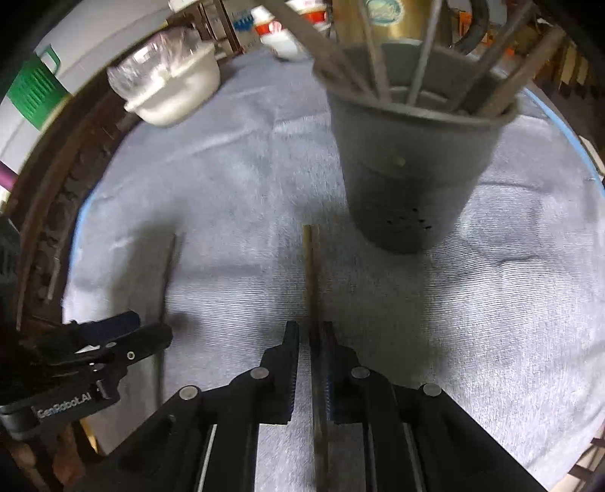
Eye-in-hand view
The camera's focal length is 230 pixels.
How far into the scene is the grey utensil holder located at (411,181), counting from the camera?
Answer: around 7.4 cm
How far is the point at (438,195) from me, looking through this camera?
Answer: around 7.7 cm
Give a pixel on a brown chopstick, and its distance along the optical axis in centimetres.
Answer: (310,265), 14.4 cm
